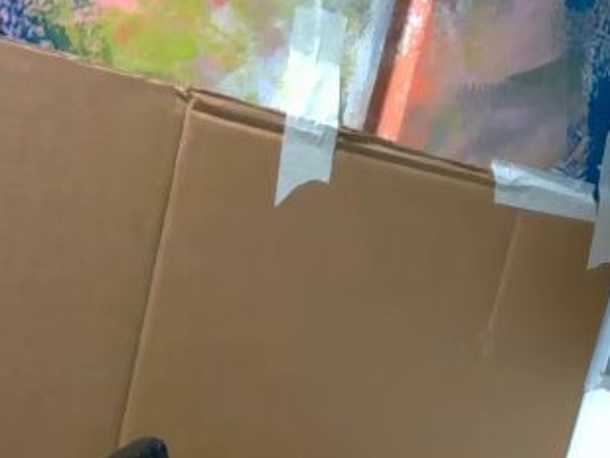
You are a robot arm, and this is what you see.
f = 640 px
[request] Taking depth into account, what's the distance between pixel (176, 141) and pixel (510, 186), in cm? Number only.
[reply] 35.9
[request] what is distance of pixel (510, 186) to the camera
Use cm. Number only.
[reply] 67.4
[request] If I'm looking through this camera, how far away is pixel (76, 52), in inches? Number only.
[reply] 18.4
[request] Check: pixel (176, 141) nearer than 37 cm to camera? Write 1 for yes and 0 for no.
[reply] 0
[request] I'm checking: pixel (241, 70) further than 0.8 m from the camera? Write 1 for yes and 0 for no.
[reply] 0
